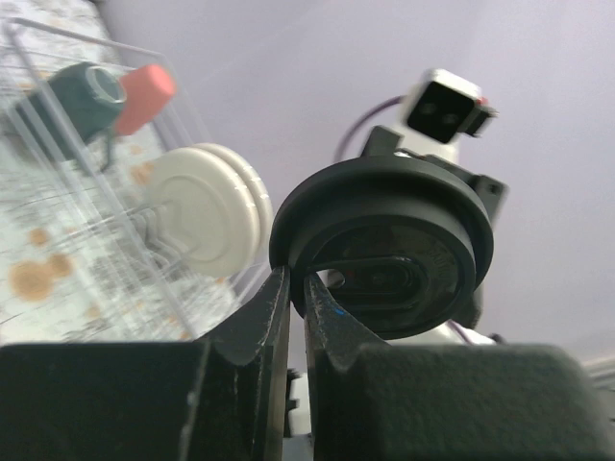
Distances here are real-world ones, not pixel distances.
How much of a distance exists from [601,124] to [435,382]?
2.570 ft

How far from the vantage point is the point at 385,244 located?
0.137m

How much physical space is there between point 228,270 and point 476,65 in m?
0.539

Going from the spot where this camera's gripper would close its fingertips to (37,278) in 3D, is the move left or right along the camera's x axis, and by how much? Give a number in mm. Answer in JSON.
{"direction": "left", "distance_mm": 286}

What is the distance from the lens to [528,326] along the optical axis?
0.710 metres

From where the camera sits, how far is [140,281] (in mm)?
547

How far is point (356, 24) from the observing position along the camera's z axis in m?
0.669

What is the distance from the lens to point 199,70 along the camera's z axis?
74.4 centimetres

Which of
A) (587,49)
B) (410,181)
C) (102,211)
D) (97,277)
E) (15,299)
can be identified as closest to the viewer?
(410,181)

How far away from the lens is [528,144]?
646mm

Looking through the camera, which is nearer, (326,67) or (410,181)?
(410,181)

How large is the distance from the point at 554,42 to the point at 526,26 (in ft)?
0.174

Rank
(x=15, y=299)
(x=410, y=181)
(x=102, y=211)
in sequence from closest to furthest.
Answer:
(x=410, y=181)
(x=15, y=299)
(x=102, y=211)

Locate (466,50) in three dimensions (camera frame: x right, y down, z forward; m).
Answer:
(0.285, -0.314, 0.639)

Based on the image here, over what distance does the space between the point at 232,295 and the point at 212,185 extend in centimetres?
32.4

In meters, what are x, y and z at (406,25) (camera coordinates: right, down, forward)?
(0.187, -0.364, 0.651)

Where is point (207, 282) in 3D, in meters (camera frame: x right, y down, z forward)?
(-0.173, 0.091, 0.702)

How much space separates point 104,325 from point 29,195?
0.177 metres

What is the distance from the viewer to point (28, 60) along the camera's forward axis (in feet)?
1.222

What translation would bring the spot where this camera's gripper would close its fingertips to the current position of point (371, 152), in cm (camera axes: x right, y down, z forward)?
(4.9, -7.3, 10.4)

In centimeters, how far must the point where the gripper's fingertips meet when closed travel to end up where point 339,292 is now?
1.9

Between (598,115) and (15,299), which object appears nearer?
(15,299)

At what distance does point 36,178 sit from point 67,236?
8.0cm

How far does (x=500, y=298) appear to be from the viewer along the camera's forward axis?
0.710m

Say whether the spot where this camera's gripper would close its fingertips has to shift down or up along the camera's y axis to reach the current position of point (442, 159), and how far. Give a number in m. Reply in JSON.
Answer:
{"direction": "up", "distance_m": 0.070}

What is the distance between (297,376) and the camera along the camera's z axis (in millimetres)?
519

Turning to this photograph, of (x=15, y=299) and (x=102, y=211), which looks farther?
(x=102, y=211)
